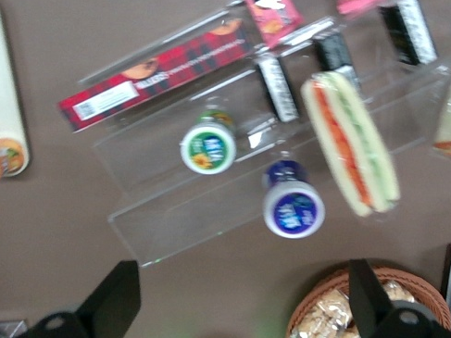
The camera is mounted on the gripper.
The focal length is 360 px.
Query: With 12 o'clock as straight ahead, which is closer to the direction of the sandwich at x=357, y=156 for a viewer in front of the camera looking back at it: 9 o'clock or 3 o'clock?
Result: 9 o'clock
Query: Which direction, right or left, in the camera's frame, would you tell someone to slide the sandwich so it sits level with the gripper side to side?
Result: Left
